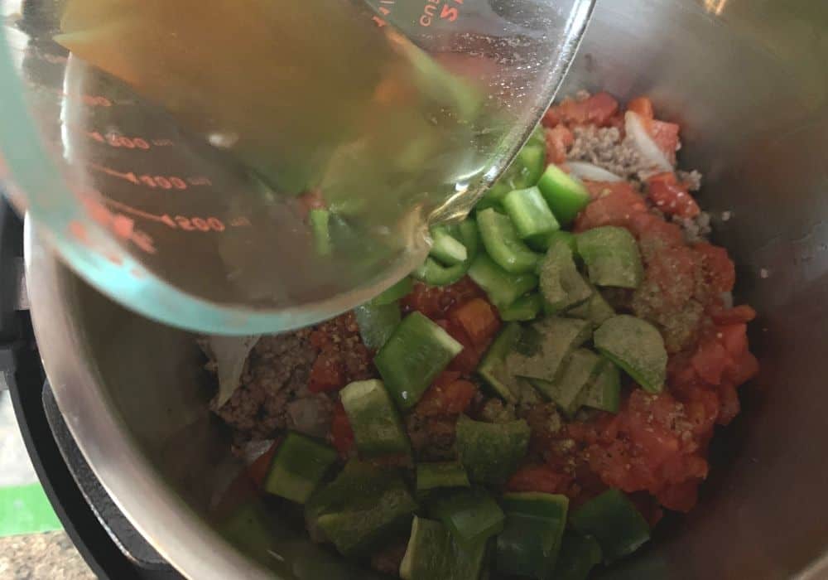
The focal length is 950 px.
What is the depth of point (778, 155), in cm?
34.4
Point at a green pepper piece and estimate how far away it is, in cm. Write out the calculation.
Position in the image: (369, 519)
Endpoints: (329, 539), (411, 497)
Size in the image = √((411 − 329)² + (539 − 497)²) = 92 px
True size ≈ 2.9 cm
Depth = focal length × true size ÷ size in the image = 950 × 2.9 ÷ 92 = 29.9 cm
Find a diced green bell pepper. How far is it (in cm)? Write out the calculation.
Position in the image: (361, 508)
Endpoints: (308, 523), (410, 494)
Size in the image = √((410 − 308)² + (523 − 494)²) = 106 px
True size ≈ 3.4 cm
Depth = focal length × true size ÷ size in the image = 950 × 3.4 ÷ 106 = 30.5 cm
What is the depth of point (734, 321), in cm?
34.2
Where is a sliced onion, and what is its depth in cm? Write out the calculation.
Position in the image: (228, 362)
Endpoints: (220, 408), (231, 336)
Size in the image = √((231 − 220)² + (408 − 336)²) = 73 px
True size ≈ 2.5 cm
Depth = focal length × true size ÷ size in the image = 950 × 2.5 ÷ 73 = 32.5 cm
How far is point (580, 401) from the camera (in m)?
0.328
